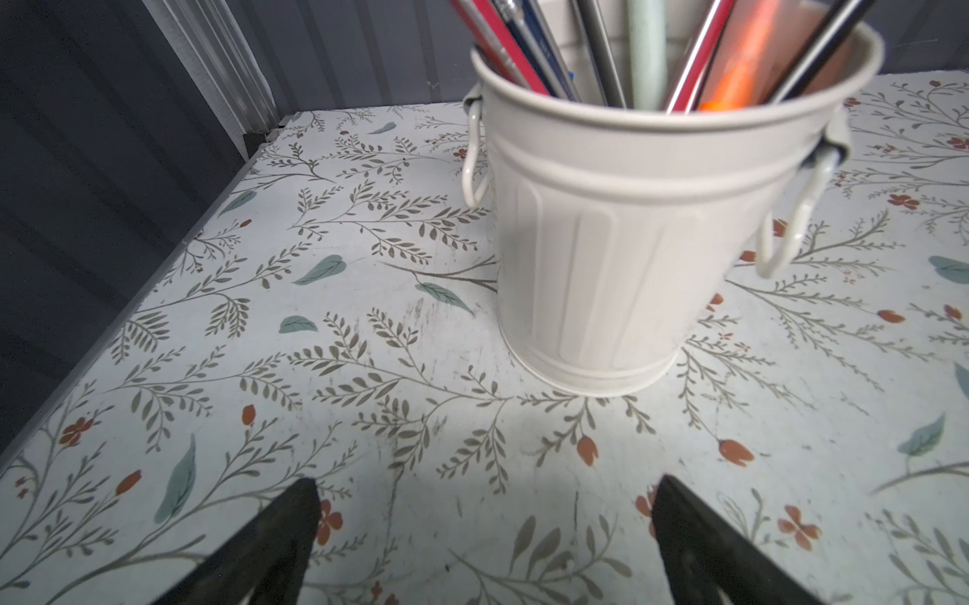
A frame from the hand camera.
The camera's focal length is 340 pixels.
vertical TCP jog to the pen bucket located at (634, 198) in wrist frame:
7cm up
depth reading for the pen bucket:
8cm
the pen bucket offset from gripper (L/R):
3cm to the right
